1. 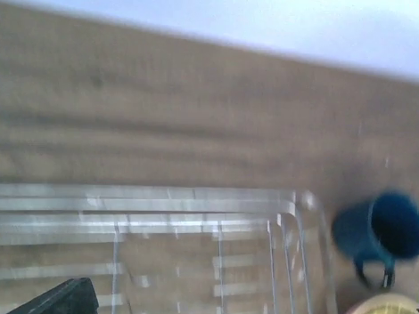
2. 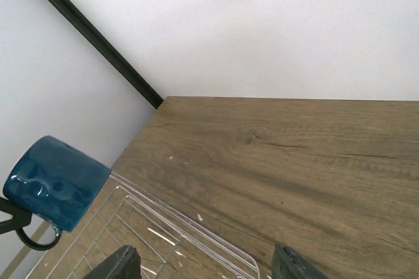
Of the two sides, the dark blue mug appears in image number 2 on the left.
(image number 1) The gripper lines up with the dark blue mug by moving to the right.
